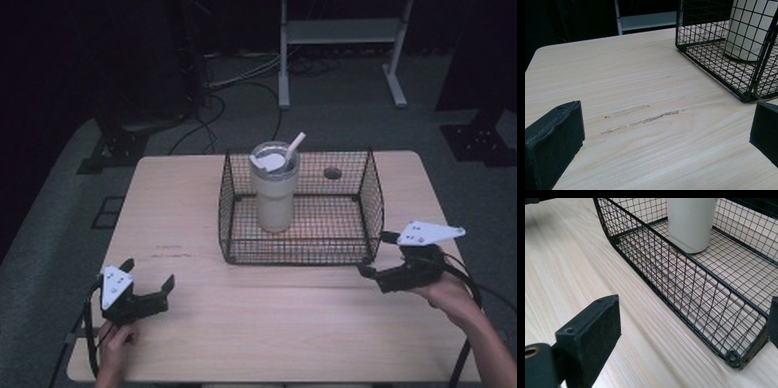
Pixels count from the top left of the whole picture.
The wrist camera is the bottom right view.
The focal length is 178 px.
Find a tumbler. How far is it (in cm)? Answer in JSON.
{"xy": [691, 220], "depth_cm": 27.3}
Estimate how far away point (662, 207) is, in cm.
46.2
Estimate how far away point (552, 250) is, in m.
0.331
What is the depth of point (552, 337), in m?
0.217
